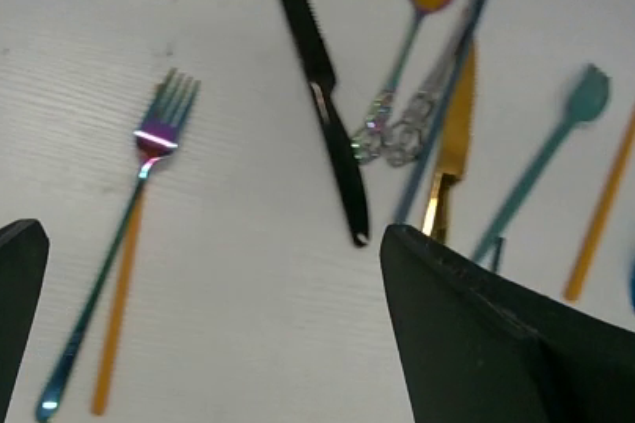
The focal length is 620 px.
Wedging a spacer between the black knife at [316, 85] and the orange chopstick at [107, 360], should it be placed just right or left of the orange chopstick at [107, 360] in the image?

right

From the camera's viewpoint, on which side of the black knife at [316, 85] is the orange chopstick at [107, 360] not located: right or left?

right

